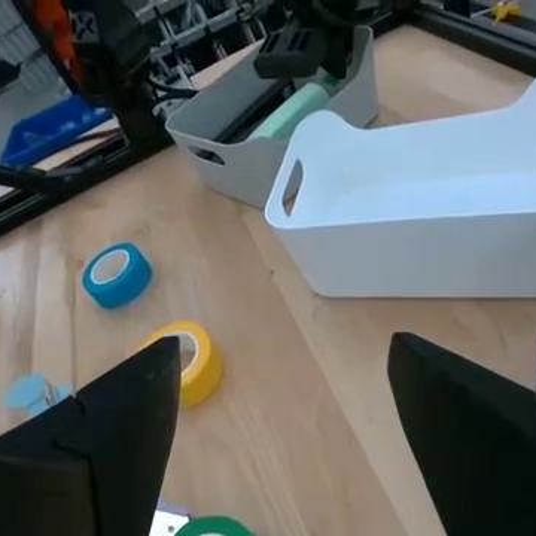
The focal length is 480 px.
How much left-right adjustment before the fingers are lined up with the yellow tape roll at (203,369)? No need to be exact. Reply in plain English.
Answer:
It's 4 centimeters left.
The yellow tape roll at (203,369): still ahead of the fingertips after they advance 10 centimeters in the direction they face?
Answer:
yes
